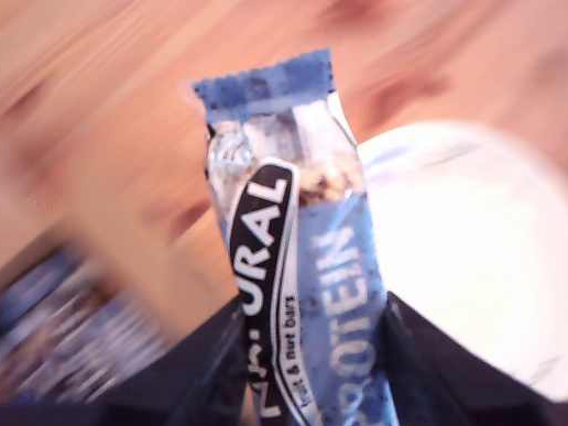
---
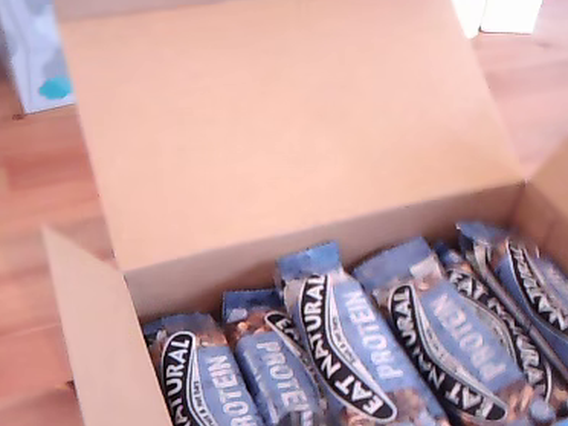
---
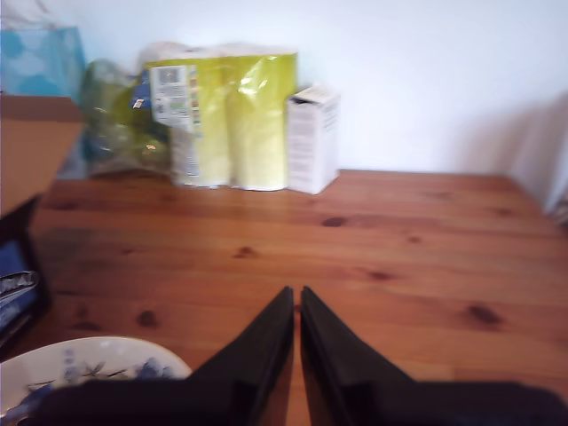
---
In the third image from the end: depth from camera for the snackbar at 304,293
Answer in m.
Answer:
Seen from the camera, the snackbar at 304,293 lies at a depth of 0.122 meters.
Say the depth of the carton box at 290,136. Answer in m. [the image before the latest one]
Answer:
Looking through the camera, the carton box at 290,136 is about 0.378 meters away.
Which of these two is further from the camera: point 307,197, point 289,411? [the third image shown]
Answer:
Looking at point 307,197 and point 289,411, the one further back is point 307,197.
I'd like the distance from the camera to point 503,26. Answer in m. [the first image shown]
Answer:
The distance between the lens and point 503,26 is 0.357 meters.
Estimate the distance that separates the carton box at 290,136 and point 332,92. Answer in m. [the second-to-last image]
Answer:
Point 332,92 lies at a distance from the carton box at 290,136 of about 0.038 meters.
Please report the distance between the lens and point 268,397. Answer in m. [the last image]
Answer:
The estimated depth of point 268,397 from the camera is 0.083 meters.
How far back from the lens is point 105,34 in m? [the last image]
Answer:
From the look of it, point 105,34 is 0.700 meters from the camera.
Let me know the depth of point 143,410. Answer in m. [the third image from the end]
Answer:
The camera's distance to point 143,410 comes out to 0.070 meters.
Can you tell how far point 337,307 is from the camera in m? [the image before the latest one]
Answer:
The z-distance from the camera to point 337,307 is 0.331 meters.
